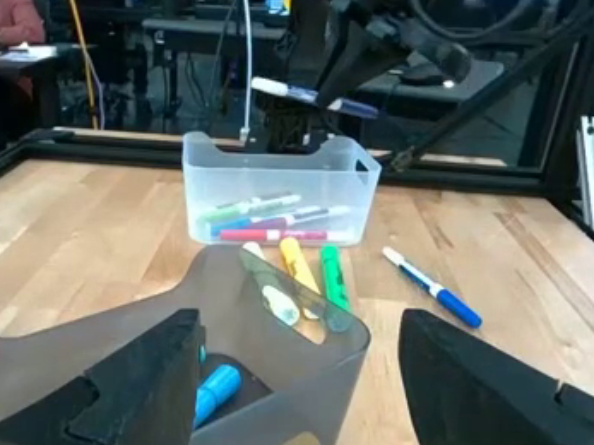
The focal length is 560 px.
Query: Suppose you drive the end effector forward by 17 centimetres. Would you still come up short of the blue marker at (x=432, y=286)? Answer in JSON.
Result: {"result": true}
Query: so is the blue marker at (x=432, y=286) left of the tool tip or what
Answer in JSON.
Result: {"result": false}
